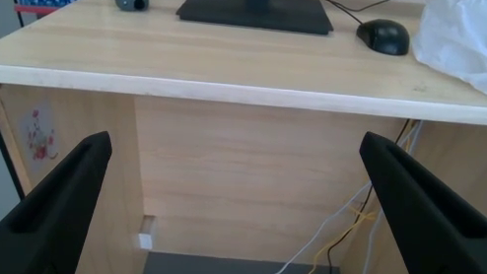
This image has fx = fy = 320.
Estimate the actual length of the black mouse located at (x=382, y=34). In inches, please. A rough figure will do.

around 3 inches

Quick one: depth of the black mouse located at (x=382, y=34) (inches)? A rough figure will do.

around 16 inches

